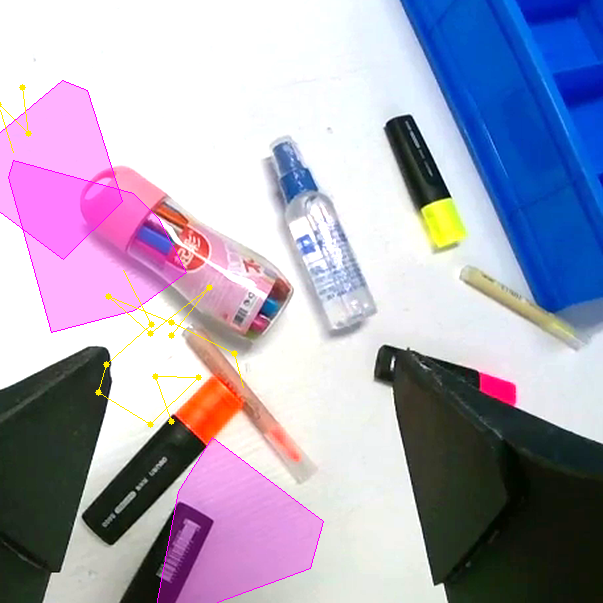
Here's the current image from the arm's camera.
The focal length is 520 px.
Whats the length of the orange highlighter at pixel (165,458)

105 mm

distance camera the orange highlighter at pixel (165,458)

289 mm

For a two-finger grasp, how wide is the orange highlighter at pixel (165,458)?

26 mm

